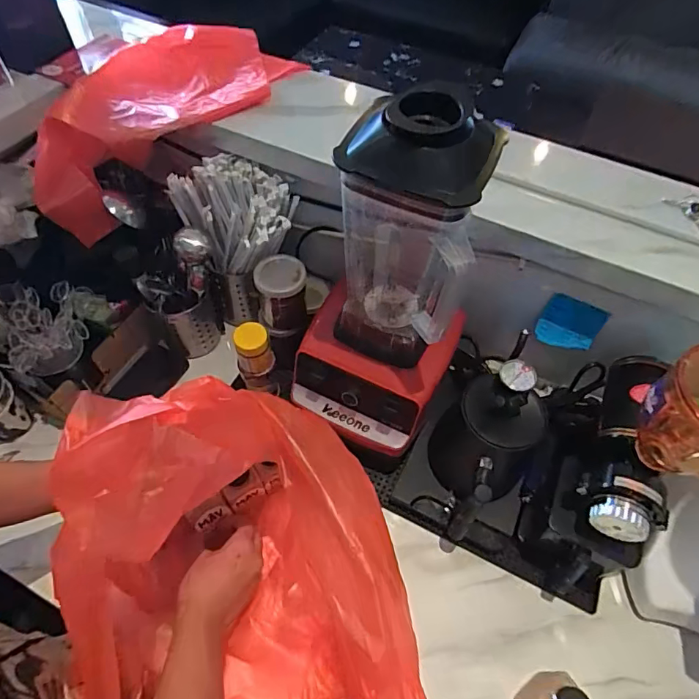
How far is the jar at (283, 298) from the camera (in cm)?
67.1
